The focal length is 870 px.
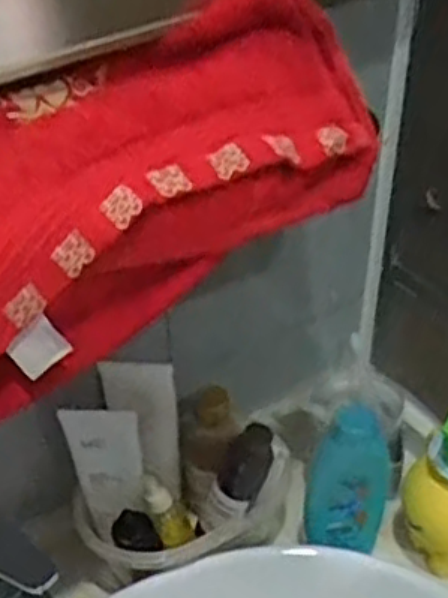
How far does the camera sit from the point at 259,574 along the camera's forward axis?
659 mm

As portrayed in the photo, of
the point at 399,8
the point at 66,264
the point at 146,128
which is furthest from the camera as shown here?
the point at 399,8

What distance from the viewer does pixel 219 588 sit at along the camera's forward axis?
66.2 centimetres

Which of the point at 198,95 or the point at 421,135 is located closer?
the point at 198,95

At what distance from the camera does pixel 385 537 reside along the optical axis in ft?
2.504

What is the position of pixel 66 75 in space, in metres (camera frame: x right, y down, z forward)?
(-0.093, -0.130, 0.523)

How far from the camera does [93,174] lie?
47.9cm

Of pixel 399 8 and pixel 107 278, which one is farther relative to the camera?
pixel 399 8

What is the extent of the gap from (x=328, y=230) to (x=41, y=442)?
29.8 centimetres

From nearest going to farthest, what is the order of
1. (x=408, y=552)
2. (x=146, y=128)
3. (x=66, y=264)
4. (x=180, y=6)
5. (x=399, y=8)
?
(x=66, y=264) → (x=146, y=128) → (x=180, y=6) → (x=399, y=8) → (x=408, y=552)

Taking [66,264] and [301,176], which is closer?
[66,264]

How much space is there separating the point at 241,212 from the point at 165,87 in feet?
0.283

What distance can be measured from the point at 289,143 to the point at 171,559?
1.117 feet

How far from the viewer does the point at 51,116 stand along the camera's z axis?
0.502 m

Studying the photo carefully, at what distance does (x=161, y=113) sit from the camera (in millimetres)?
507

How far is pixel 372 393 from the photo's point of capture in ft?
2.658

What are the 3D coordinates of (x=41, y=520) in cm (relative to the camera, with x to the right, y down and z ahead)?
(-15.3, 18.6, 71.1)

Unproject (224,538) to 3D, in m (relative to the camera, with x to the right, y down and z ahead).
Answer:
(0.000, 0.187, 0.670)

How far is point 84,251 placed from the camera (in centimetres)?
45.6

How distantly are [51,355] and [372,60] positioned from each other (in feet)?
1.187

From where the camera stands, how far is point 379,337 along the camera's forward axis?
842 mm

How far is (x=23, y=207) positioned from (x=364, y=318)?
43.5 centimetres

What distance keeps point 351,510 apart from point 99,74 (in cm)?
39.0
